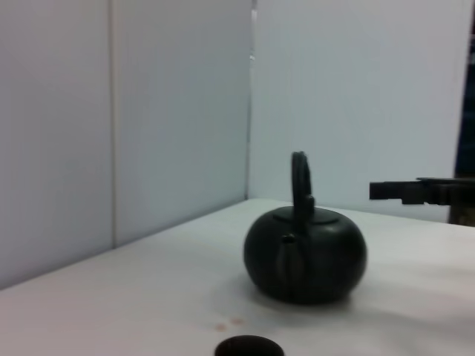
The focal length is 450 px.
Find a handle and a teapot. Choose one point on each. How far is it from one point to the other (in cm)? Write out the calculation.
Handle: at (300, 182), depth: about 44.5 cm
Teapot: at (304, 256), depth: about 43.2 cm
Offset across the image: about 7.1 cm
Depth offset = 44.5 - 43.2 = 1.3 cm
Straight-line distance = sqrt(offset across the image^2 + depth offset^2) = sqrt(7.1^2 + 1.3^2) = 7.2 cm
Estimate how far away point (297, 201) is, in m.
0.445
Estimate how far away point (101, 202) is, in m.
0.616
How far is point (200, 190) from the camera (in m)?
0.824
